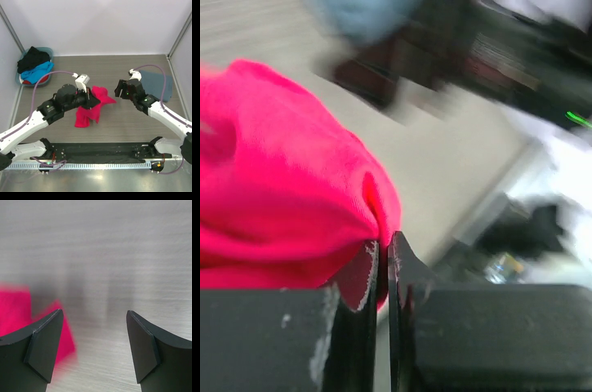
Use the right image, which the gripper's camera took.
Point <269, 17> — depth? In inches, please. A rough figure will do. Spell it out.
Seventeen inches

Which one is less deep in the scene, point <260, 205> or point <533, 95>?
Point <260, 205>

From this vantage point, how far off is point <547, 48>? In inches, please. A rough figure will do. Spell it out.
Eight inches

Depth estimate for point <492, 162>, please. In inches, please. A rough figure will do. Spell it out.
Twenty-four inches

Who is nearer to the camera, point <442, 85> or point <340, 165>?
Point <340, 165>

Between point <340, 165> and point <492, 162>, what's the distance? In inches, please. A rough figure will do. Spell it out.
Twenty-one inches

